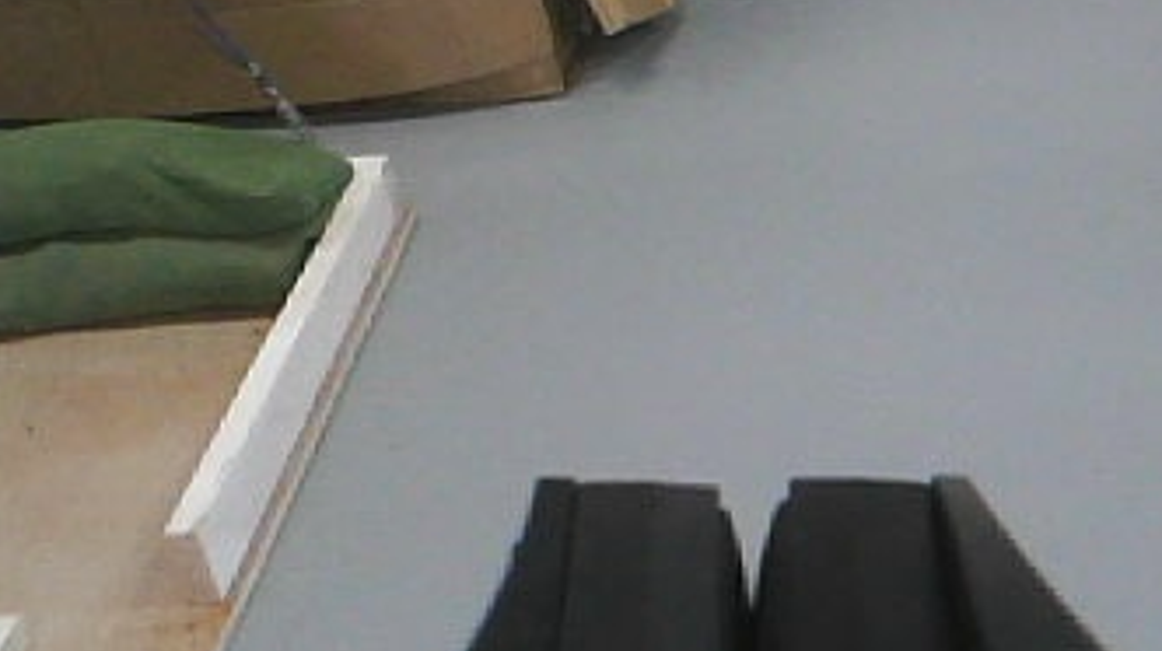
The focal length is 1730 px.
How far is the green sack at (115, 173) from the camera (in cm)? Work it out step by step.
Real size ~ 12.5 cm
Edges: (114, 119), (118, 231)
Size in pixels = sqrt((118 - 114)**2 + (231 - 119)**2) = 112 px
Distance = focal length * real size / size in pixels = 1730 * 12.5 / 112 = 193.1 cm
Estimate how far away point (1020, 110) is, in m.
2.14
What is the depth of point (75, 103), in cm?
235.7
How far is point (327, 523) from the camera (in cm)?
158.1
